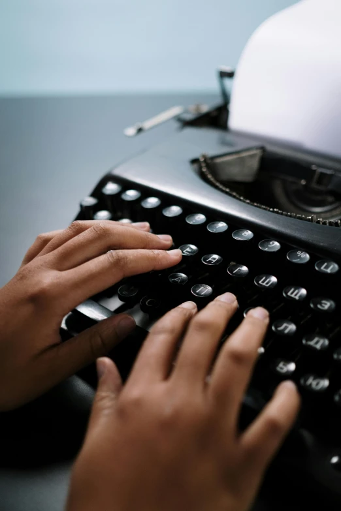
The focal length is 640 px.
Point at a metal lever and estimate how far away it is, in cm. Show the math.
Pixel: (154, 121)
Endpoints: (124, 134), (183, 108)
Size in the image = sqrt((183 - 124)^2 + (134 - 108)^2) = 64 px
Real size: about 6.5 cm
Depth = focal length * real size / size in the image = 640 * 6.5 / 64 = 65.0 cm
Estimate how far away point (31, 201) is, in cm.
55.4
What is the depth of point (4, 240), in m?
0.507
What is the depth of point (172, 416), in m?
0.323
